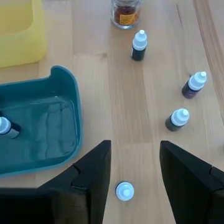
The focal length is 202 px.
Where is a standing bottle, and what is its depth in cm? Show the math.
Position in the image: (124, 191)
Opposite edges: (125, 181), (125, 201)
Size in the image = 201 − 181 = 20 px
Actual size ≈ 2.0 cm
Depth = focal length × actual size / size in the image = 202 × 2.0 / 20 = 20.2 cm
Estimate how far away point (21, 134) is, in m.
0.246
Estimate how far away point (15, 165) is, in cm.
23.3
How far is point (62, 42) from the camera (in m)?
0.289
